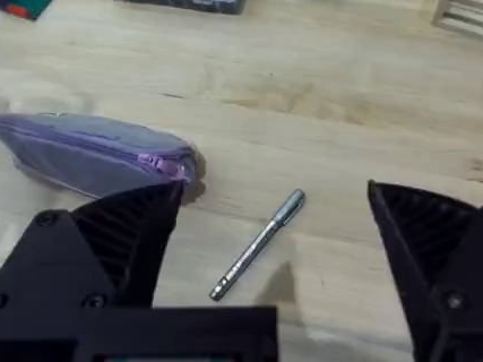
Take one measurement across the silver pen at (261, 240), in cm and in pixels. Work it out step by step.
Real span ≈ 13.9 cm
Edge pixels: (213, 297), (302, 193)
Apparent span = √((302 - 213)² + (297 - 193)²) = 137 px
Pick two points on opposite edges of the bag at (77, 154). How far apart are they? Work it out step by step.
Real span ≈ 19.9 cm
Edge pixels: (7, 146), (195, 169)
Apparent span = √((195 - 7)² + (169 - 146)²) = 189 px
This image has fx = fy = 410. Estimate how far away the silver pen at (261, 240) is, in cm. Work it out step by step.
Depth = focal length · real span / apparent span = 410 · 13.9 / 137 = 41.6 cm
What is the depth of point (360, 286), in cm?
40.8
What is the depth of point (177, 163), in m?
0.402
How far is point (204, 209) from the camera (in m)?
0.454
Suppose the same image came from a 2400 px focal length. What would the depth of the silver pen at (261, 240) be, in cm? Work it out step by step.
Depth = focal length · real span / apparent span = 2400 · 13.9 / 137 = 243.5 cm
